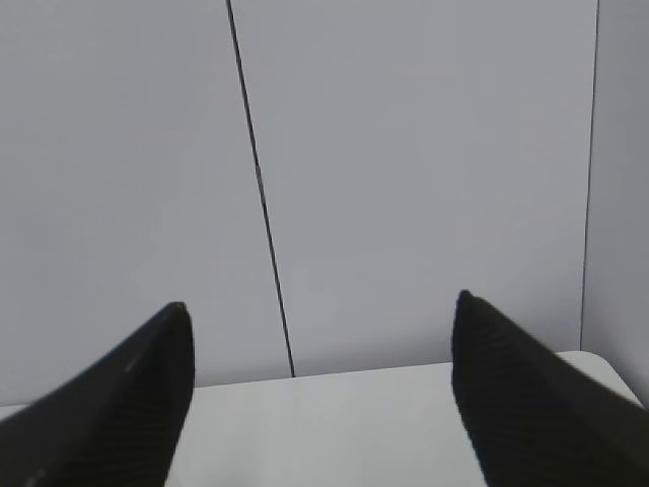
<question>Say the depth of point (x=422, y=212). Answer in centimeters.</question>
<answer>57.7</answer>
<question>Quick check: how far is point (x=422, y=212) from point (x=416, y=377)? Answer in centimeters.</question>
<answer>20.7</answer>
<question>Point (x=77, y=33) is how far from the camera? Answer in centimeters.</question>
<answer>48.4</answer>
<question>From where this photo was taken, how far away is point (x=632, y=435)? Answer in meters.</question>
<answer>0.066</answer>
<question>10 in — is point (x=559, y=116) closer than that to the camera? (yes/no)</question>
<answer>no</answer>
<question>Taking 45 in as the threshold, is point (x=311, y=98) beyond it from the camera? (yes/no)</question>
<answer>no</answer>
